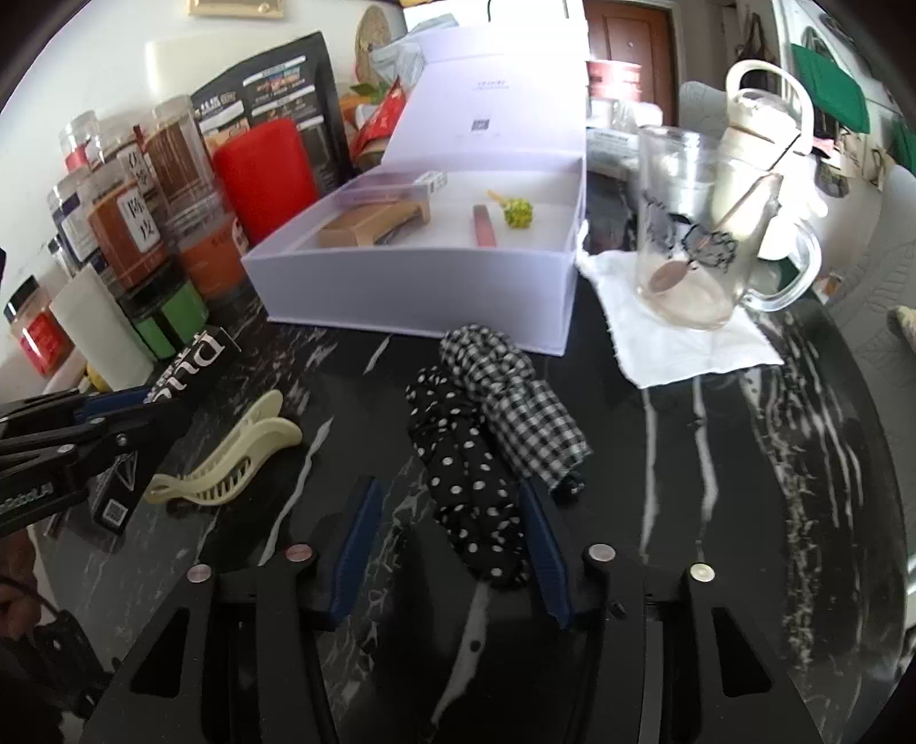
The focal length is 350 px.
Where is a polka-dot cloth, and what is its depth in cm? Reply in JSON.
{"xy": [478, 515], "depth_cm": 10.8}
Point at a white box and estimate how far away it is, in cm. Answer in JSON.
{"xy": [434, 283], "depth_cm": 17.3}
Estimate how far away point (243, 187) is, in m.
0.267
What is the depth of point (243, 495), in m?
0.151
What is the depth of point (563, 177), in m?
0.283
